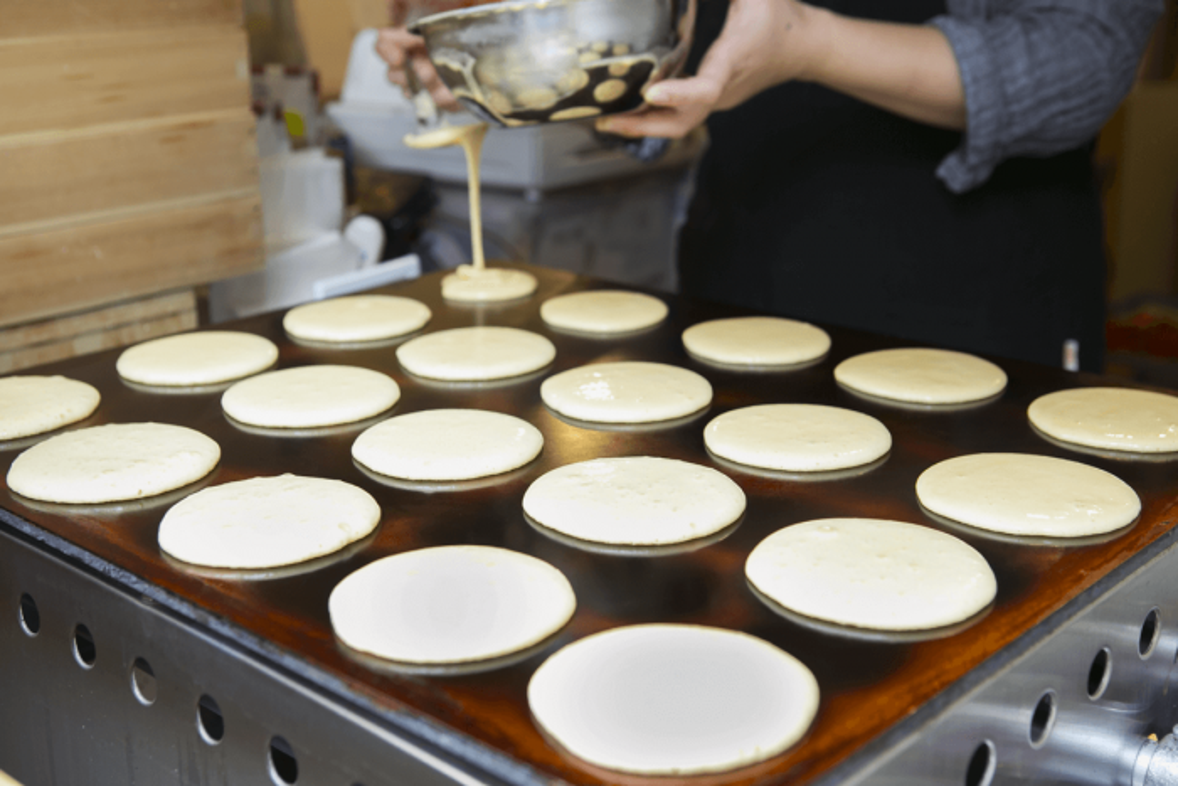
The camera sees point column 130, row 477 at a depth of 0.669 metres.
Seen from the camera, the round pancake at column 673, row 699 lies at a depth of 0.554 metres.
Measured point to point, point column 436, row 495 and the round pancake at column 673, row 699 are 0.165 metres apart.
Point column 130, row 477 and point column 763, row 453 sit about 0.270 metres from each other.
Measured from the camera, point column 436, row 495 is 0.674 metres away.
The z-distance from the camera to point column 636, row 559 is 0.628 metres.
Along the camera's viewing axis, point column 763, row 453 is 0.690 metres out.
